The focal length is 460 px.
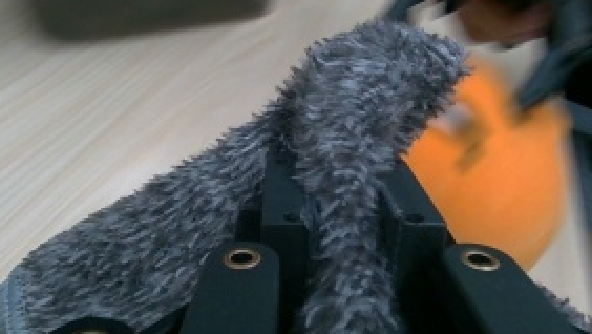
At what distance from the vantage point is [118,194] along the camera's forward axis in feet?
0.79

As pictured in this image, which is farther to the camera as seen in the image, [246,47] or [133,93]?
[246,47]

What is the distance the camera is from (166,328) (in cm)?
6.6

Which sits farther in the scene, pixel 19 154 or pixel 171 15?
pixel 171 15

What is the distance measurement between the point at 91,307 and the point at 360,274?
0.05m

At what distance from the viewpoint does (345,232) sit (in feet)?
0.26

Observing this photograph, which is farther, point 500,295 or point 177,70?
point 177,70

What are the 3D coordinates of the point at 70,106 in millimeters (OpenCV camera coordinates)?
(-142, -38, 282)

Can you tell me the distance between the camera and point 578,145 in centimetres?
142.2

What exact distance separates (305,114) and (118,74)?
0.25 meters

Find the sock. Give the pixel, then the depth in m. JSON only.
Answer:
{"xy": [162, 251], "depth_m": 0.087}

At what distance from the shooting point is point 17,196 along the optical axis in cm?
23.0

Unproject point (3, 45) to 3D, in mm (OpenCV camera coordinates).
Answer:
(-207, -86, 315)

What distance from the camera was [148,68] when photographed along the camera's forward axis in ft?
1.05

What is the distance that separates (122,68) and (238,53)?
86mm

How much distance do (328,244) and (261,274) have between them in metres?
0.02

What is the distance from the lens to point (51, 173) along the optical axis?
244 mm

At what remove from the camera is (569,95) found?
127.1 centimetres
